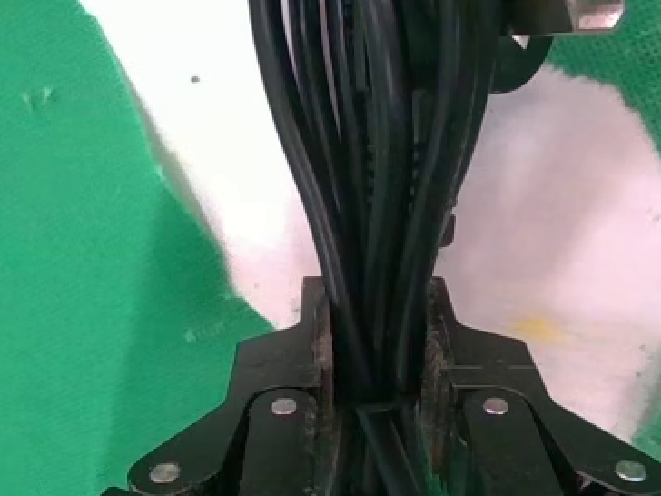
Input: Need depth of the point at (x=115, y=11) from the camera.
Output: about 17.0 centimeters
Input: what is distance of the point at (x=569, y=89) to the camera
Output: about 14.6 centimeters
Input: the depth at the point at (x=358, y=117)?
Output: about 13.7 centimeters
